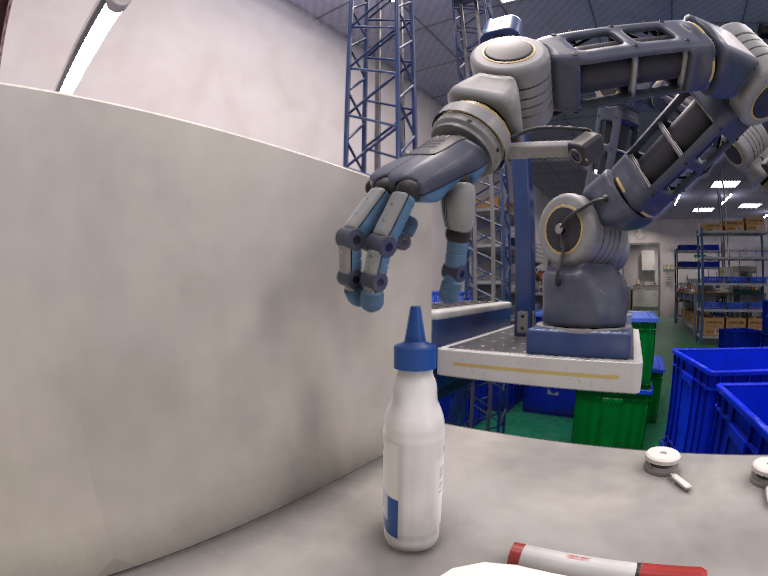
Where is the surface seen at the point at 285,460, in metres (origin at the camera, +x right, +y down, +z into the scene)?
(-0.081, 0.142, 0.302)

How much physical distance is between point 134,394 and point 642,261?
1538.7 cm

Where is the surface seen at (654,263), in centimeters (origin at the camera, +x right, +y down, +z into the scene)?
(968.7, -87.7, 1202.8)

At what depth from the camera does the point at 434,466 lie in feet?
0.787

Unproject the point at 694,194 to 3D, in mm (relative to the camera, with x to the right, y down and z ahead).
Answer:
(6547, -1972, 6485)

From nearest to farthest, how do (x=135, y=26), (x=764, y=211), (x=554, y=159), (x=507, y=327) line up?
(x=507, y=327) → (x=135, y=26) → (x=554, y=159) → (x=764, y=211)

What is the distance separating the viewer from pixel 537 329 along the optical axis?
562mm

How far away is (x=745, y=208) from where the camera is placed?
6893 mm

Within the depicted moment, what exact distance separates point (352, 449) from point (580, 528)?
0.225 meters

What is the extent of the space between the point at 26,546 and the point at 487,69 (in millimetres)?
464

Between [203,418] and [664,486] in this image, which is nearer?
[203,418]

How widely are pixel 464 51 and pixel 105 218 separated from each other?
47.34 inches

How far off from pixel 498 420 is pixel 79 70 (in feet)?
4.163

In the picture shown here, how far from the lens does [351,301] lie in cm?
25.0

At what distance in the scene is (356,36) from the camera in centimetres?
266.6

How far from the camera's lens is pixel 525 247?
0.762m

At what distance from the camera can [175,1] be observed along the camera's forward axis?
1540 millimetres

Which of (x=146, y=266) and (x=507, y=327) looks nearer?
(x=146, y=266)

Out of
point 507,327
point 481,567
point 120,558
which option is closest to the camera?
point 481,567

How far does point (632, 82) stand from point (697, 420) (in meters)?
1.036

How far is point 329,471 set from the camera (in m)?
0.345

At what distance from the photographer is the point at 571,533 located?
0.793 feet
